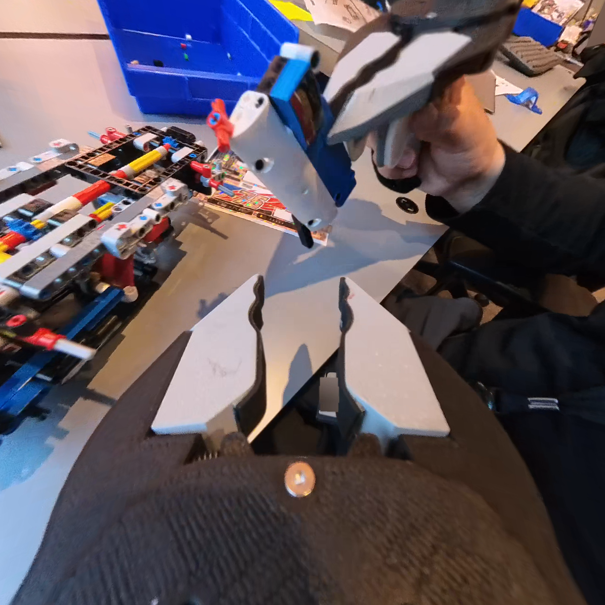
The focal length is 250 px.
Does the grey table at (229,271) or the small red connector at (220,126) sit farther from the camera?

grey table

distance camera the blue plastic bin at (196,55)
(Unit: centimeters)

44.2

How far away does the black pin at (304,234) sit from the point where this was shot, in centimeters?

20.4

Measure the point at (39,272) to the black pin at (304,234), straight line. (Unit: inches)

6.2

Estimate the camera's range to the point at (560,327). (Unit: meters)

0.226

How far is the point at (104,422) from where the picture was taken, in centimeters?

6.4

